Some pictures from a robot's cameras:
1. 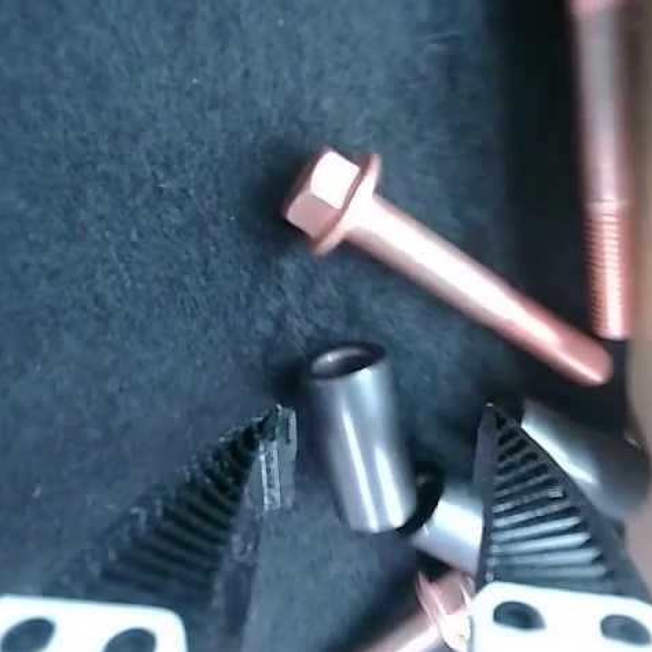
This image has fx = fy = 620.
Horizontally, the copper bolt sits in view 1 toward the right.
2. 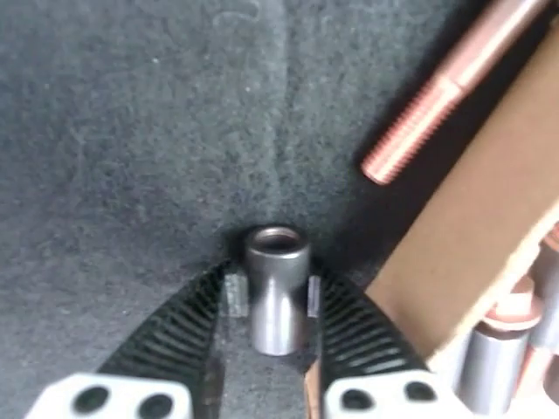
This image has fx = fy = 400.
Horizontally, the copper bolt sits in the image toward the right.
